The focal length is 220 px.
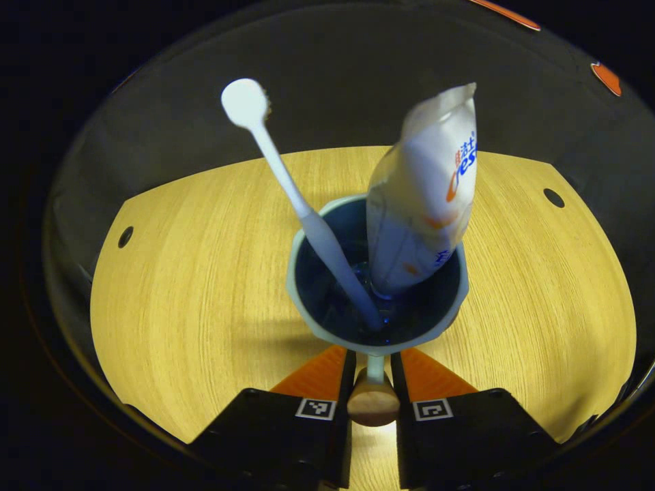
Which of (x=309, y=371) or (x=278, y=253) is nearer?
(x=309, y=371)

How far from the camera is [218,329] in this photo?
0.203 m

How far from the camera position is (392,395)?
0.067 metres

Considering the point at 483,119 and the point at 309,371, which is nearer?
the point at 309,371

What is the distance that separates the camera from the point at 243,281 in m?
0.231

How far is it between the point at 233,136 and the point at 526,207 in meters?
0.500

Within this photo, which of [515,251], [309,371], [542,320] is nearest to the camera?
[309,371]

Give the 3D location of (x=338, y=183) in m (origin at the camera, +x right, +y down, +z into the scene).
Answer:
(0.014, -0.101, 0.299)

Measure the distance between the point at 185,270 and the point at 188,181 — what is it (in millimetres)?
221

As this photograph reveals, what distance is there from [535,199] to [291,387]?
460 mm

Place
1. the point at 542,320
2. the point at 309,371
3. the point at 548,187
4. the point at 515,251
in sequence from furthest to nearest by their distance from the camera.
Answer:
the point at 548,187 → the point at 515,251 → the point at 542,320 → the point at 309,371

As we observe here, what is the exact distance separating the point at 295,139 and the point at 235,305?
11.30 inches

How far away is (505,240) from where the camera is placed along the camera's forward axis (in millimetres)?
218

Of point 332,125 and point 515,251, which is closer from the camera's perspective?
point 515,251

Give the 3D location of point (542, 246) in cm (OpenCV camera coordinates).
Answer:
(30.9, 0.0, 20.2)

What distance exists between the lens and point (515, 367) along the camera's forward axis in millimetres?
129

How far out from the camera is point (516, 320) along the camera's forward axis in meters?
0.159

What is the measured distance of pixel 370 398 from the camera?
0.222ft

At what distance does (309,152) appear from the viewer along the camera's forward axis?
341 mm

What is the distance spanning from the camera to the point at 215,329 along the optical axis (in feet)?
0.665

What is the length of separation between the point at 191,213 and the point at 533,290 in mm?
509

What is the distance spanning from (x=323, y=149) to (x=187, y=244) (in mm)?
274

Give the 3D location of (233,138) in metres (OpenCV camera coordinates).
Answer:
(-0.161, -0.194, 0.292)
